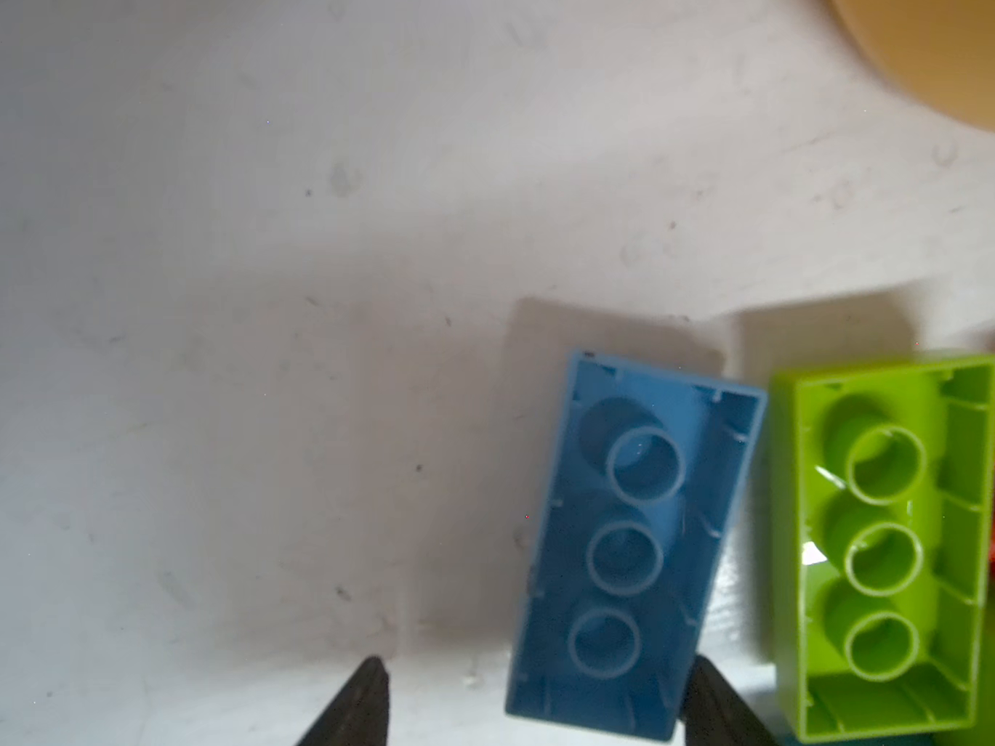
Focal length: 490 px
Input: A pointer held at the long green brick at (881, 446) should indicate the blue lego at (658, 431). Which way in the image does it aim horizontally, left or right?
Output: Left.
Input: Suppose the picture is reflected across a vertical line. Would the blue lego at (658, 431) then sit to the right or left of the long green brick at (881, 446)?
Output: Right.
